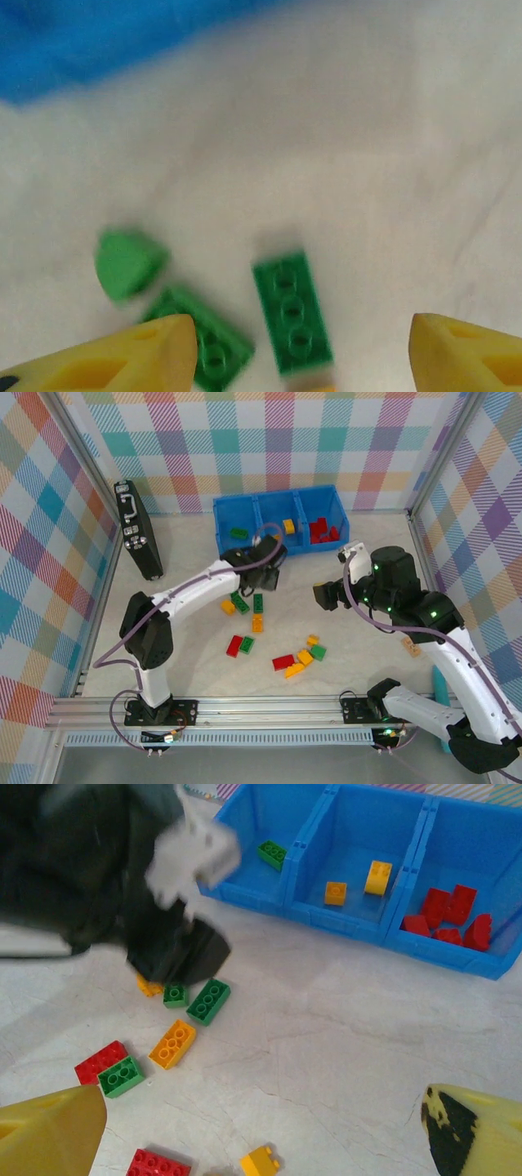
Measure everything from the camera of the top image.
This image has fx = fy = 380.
What's the spacing between the jaw tips and the oblong green lego at <292, 312>?
4.9 in
